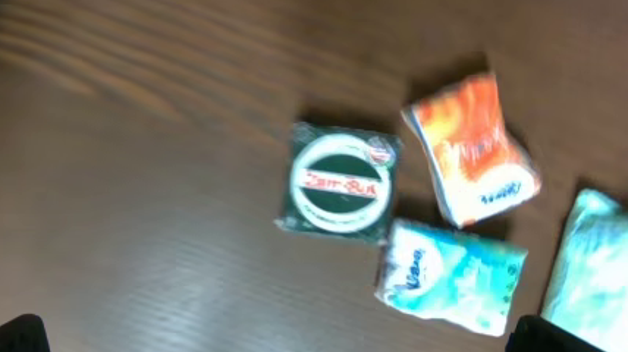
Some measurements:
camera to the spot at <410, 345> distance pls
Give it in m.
0.312 m

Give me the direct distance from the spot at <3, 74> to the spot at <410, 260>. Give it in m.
0.280 m

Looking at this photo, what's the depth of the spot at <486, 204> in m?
0.277 m

